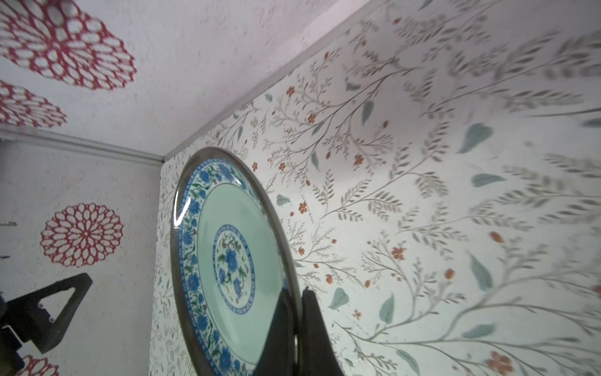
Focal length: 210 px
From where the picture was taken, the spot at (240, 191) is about 12.5 cm away.
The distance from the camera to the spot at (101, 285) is 61.7 cm.
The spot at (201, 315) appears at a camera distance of 16.4 cm.
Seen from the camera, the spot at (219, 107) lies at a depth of 53.9 cm.
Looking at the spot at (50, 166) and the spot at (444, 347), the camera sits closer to the spot at (444, 347).
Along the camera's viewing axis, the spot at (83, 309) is 58.2 cm out.
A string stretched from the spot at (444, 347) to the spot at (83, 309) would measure 85.0 cm.
